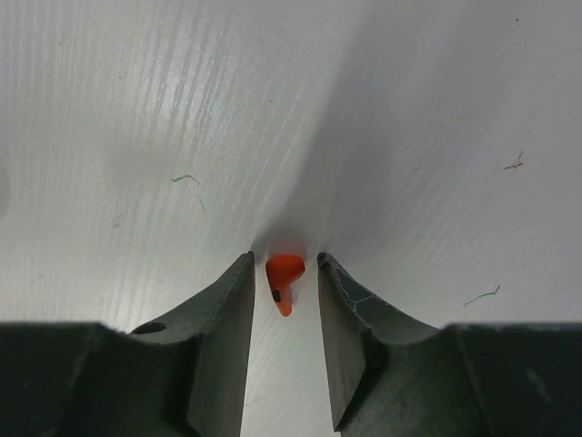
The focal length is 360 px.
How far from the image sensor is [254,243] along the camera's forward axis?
150mm

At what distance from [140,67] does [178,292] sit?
0.096 m

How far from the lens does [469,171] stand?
131 millimetres

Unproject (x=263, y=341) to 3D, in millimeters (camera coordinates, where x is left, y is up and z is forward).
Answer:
(14, -60, 173)

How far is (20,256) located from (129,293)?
0.171ft

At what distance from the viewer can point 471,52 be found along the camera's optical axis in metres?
0.114

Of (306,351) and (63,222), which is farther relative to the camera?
(306,351)

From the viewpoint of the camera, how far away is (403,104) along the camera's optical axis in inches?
4.81

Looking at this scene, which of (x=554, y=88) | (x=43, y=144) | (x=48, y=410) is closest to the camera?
(x=48, y=410)

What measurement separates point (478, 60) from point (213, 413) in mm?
128

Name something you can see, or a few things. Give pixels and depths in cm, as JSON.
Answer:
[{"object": "glossy red stemmed earbud", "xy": [285, 272], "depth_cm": 14.6}, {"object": "matte white table", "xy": [408, 109], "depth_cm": 12.3}]

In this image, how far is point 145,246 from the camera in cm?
15.5

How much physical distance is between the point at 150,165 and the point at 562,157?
0.502ft

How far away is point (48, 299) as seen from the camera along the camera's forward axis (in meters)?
0.172

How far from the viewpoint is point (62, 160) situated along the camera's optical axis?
0.140 metres

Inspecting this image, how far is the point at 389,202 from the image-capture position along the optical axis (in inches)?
5.43

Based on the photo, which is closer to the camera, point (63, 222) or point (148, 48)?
point (148, 48)

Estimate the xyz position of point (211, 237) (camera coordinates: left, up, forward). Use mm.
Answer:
(34, -7, 150)
